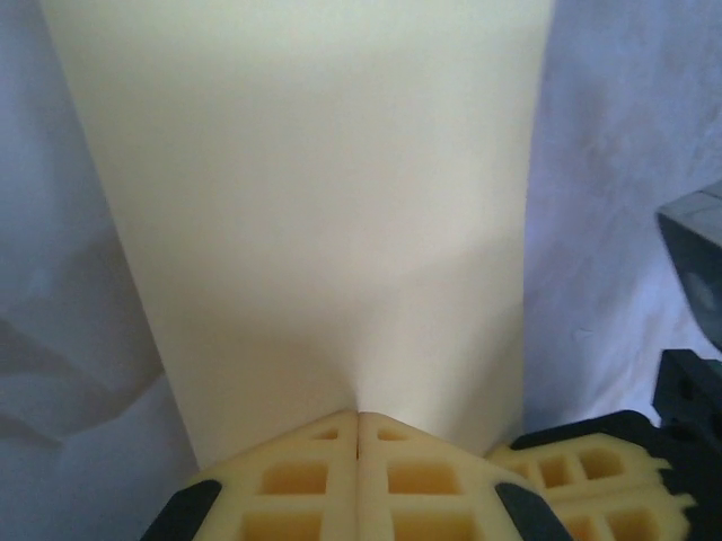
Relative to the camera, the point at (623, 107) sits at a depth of 16.1 centimetres.
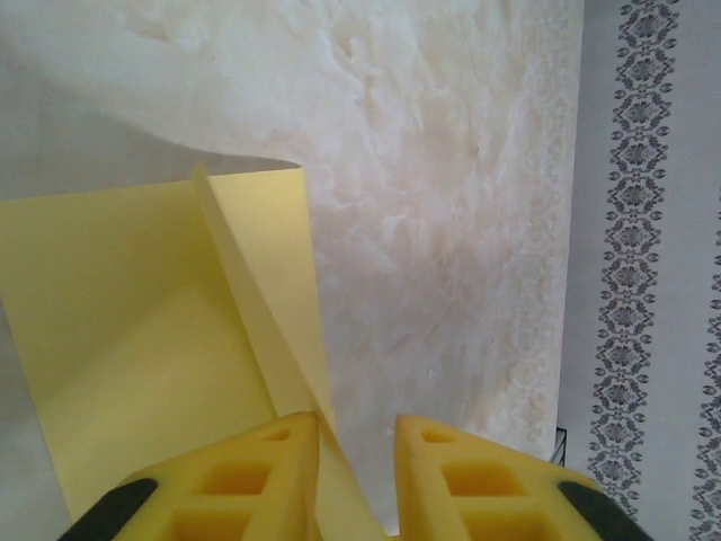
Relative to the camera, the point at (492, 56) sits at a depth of 32.1 centimetres.
